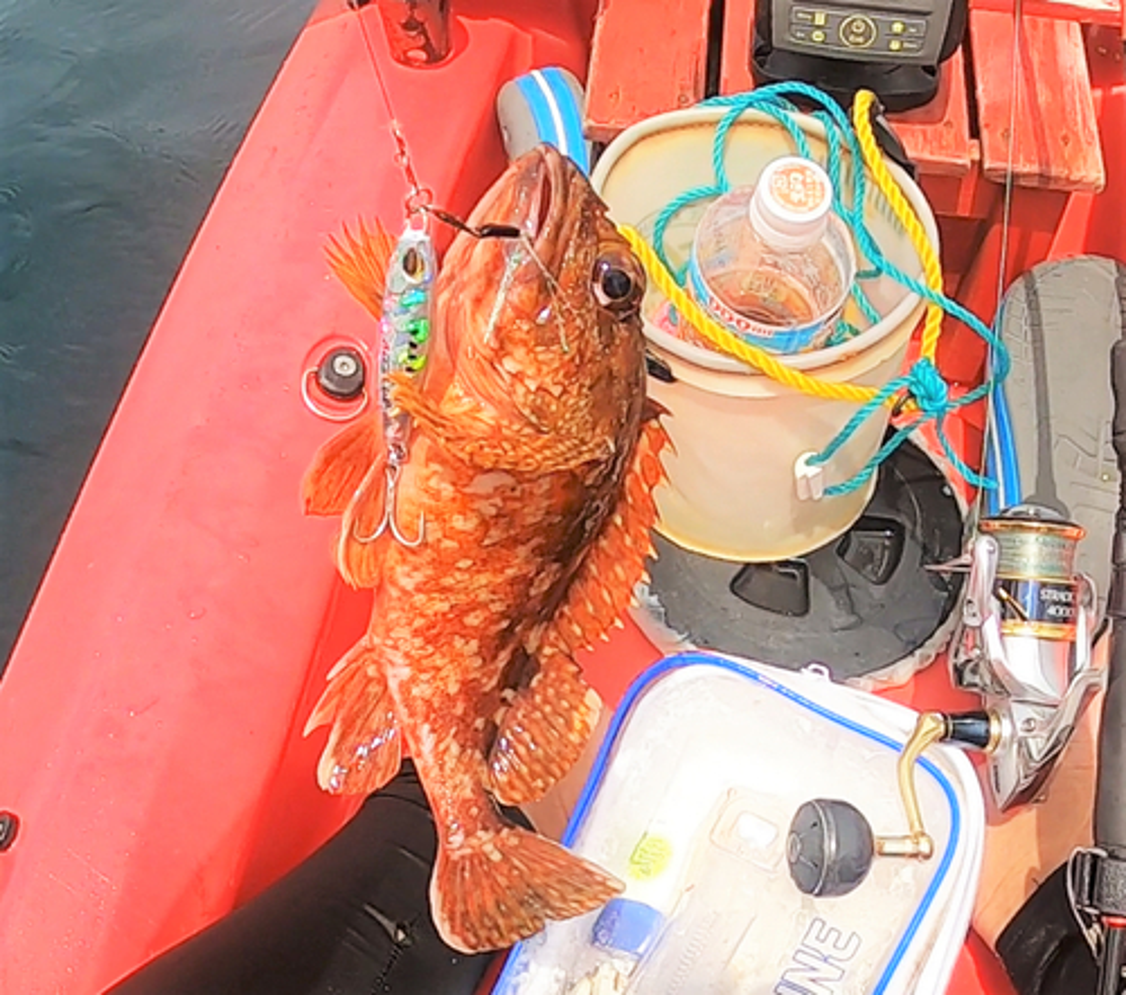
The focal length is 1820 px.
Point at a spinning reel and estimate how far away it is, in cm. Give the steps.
Pixel: (1007, 676)
Edge pixels: (841, 892), (1079, 527)
Size in pixels = sqrt((1079 - 841)**2 + (892 - 527)**2) = 436 px
Physical size ~ 18.5 cm
Distance = focal length * physical size / size in pixels = 1820 * 18.5 / 436 = 77.2 cm
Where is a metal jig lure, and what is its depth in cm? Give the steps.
Pixel: (404, 356)
Edge pixels: (395, 539), (415, 214)
Size in pixels = sqrt((415 - 395)**2 + (539 - 214)**2) = 326 px
Physical size ~ 10.8 cm
Distance = focal length * physical size / size in pixels = 1820 * 10.8 / 326 = 60.3 cm
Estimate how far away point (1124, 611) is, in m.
0.679
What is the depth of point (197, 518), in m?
0.801
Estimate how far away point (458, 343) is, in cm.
64.7
